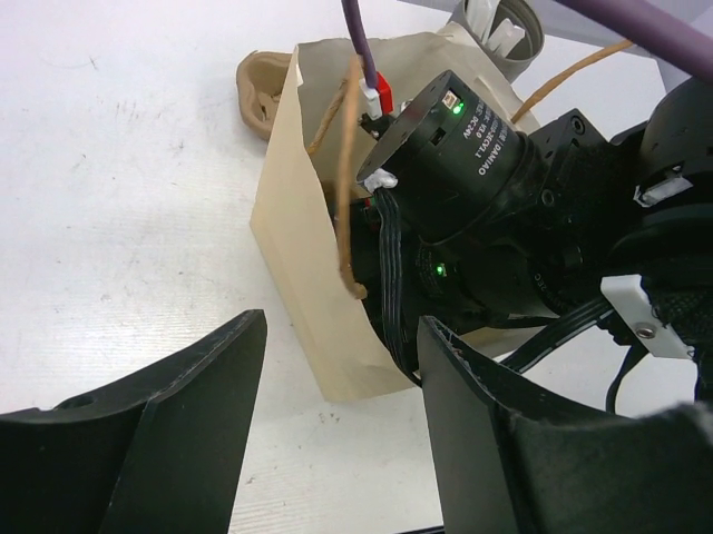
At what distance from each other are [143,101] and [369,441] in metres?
0.44

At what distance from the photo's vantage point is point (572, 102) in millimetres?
698

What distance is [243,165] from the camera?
0.50m

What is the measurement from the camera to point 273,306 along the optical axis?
1.520 ft

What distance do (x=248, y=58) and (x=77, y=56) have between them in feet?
0.62

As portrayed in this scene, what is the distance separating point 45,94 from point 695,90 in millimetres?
552

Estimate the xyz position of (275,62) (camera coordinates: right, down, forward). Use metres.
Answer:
(-0.088, -0.235, 0.490)

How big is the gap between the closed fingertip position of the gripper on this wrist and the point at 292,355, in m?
0.32

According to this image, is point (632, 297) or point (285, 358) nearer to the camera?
point (632, 297)

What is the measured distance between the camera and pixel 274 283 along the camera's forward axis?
1.536ft

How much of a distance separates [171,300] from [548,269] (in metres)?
0.37

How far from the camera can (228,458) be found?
0.363 ft

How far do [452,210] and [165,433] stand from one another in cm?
12.9

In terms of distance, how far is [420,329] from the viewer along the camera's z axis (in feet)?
0.47

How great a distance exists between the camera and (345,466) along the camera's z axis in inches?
17.28

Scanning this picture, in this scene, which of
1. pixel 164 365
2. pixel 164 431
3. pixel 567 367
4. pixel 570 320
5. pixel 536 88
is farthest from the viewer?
pixel 536 88

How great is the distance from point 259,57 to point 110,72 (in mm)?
166

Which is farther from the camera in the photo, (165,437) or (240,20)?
(240,20)

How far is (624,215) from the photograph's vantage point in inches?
6.18

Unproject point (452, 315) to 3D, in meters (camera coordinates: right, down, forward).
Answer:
(0.054, 0.024, 0.239)

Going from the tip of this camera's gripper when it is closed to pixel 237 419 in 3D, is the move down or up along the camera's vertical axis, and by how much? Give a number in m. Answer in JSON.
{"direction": "down", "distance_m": 0.023}

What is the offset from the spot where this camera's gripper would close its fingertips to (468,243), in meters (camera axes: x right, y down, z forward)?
(0.052, -0.029, 0.032)

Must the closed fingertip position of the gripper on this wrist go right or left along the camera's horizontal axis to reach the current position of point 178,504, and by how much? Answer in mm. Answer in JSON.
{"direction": "left", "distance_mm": 28}

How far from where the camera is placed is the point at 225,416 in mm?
107

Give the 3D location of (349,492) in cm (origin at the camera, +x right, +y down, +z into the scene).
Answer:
(-0.5, 21.9, 43.3)

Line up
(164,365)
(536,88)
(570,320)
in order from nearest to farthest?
(164,365) < (570,320) < (536,88)

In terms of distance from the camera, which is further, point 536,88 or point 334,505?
point 536,88
